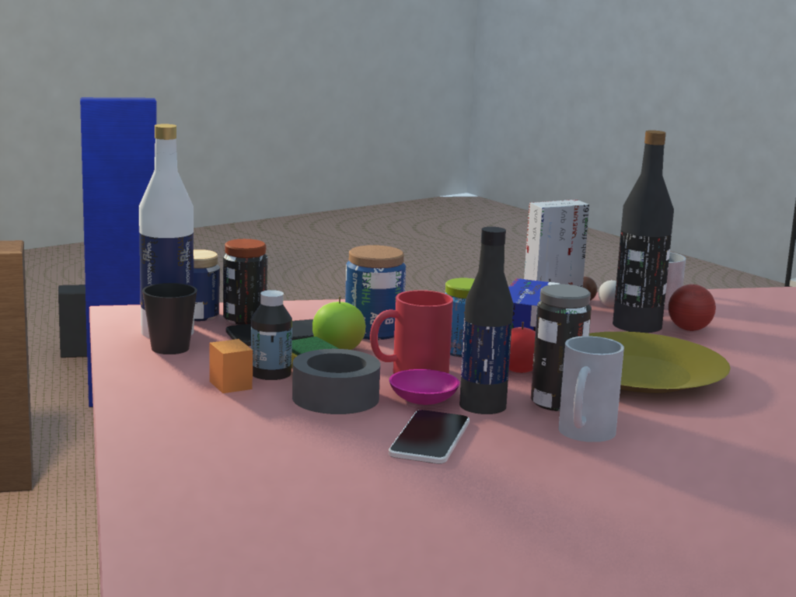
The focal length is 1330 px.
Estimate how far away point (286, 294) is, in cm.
491.8
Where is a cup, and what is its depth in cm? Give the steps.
Position in the image: (169, 316)
Edge pixels: (147, 318), (193, 318)
Apparent size = 193 - 147 = 46 px
Physical size: about 6.2 cm
Depth = focal length * physical size / apparent size = 1330 * 6.2 / 46 = 179.3 cm
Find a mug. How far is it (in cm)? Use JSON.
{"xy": [418, 331], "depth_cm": 174.4}
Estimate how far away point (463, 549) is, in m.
1.31
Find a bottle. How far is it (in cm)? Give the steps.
Position in the image: (165, 222)
Edge pixels: (139, 231), (193, 231)
Apparent size = 193 - 139 = 54 px
Physical size: about 7.4 cm
Depth = focal length * physical size / apparent size = 1330 * 7.4 / 54 = 182.3 cm
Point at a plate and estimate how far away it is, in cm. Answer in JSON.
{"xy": [665, 362], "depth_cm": 187.2}
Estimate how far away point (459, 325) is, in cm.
185.3
